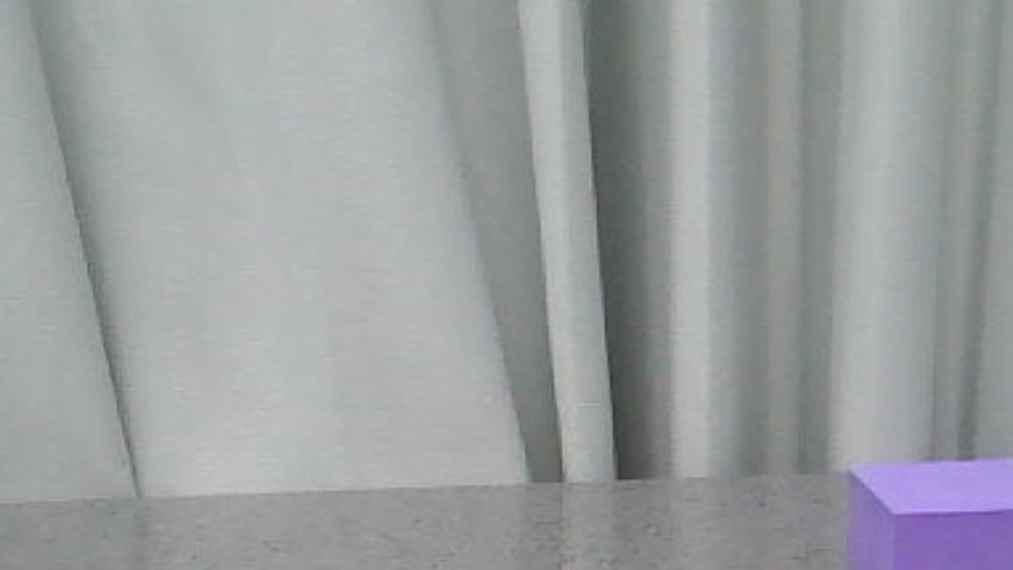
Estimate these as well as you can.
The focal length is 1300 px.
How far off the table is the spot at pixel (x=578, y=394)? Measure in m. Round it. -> 0.04 metres
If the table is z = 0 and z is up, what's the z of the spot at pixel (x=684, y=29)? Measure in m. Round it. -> 0.22 metres
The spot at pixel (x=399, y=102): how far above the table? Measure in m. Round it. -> 0.19 metres
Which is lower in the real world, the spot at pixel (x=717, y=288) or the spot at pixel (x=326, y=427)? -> the spot at pixel (x=326, y=427)
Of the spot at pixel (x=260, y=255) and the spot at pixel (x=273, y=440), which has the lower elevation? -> the spot at pixel (x=273, y=440)
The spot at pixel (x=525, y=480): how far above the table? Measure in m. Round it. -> 0.00 metres
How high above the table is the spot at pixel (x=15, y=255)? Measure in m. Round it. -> 0.12 metres
